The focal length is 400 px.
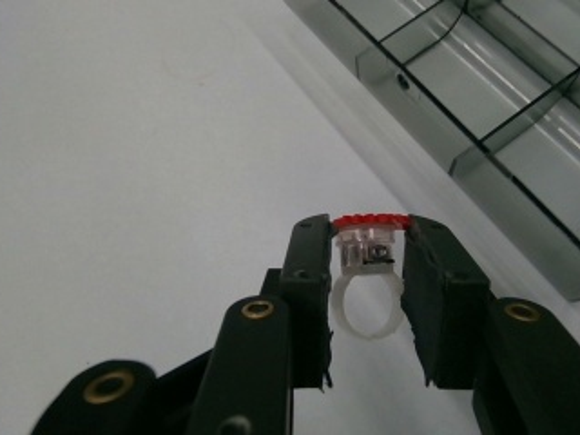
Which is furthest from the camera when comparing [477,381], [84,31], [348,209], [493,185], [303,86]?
[84,31]

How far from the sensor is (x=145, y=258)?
0.18 metres

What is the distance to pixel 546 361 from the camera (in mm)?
52

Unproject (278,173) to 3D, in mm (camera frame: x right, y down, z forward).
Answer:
(-5, -20, 177)

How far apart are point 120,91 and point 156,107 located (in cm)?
2.5

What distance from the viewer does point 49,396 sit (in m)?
0.17

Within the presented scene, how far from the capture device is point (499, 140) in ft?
0.50

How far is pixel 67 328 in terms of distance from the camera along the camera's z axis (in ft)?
0.58

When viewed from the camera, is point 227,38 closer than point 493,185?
No

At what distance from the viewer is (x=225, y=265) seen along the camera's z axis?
16.9 cm

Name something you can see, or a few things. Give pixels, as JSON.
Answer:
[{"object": "ring", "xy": [365, 290]}]

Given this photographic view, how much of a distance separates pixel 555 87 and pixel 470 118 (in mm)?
33

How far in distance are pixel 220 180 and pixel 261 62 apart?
65 mm

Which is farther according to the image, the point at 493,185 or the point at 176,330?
the point at 176,330

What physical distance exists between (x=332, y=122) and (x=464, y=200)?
68mm

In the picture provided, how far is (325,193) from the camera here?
16.9cm

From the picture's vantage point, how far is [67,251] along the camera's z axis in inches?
7.41

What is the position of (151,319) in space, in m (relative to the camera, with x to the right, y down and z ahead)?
(-0.057, 0.042, 0.169)
